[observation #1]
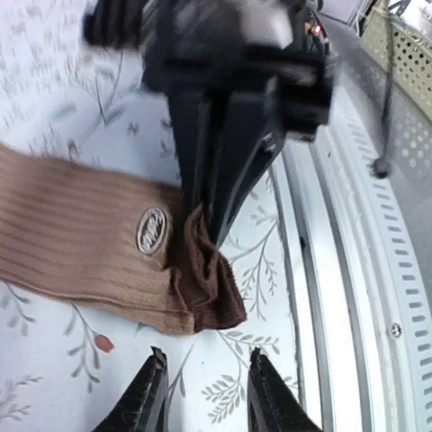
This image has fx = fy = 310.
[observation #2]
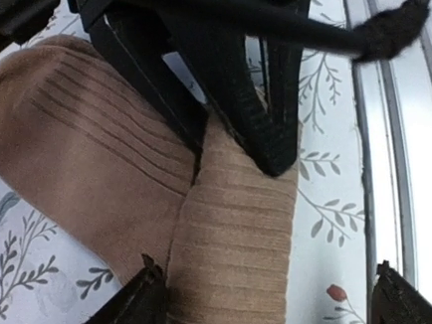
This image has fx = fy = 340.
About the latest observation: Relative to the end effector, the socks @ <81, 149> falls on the left.
